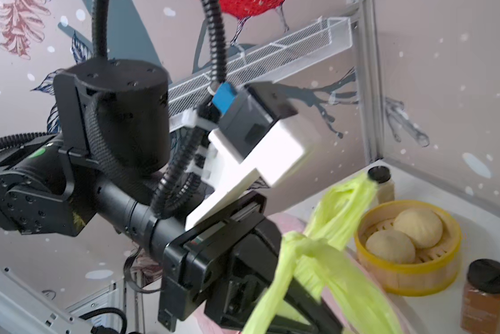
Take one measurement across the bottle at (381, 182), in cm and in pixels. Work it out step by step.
True size ~ 6.9 cm
Edges: (377, 166), (387, 201)
Apparent size = sqrt((387 - 377)**2 + (201 - 166)**2) = 36 px
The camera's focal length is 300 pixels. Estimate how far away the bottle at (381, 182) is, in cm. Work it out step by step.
Depth = focal length * true size / apparent size = 300 * 6.9 / 36 = 57.5 cm
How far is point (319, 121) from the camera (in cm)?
79.7
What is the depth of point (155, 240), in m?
0.22
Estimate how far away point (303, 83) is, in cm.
74.2
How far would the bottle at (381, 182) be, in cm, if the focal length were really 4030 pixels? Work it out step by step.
Depth = focal length * true size / apparent size = 4030 * 6.9 / 36 = 772.4 cm
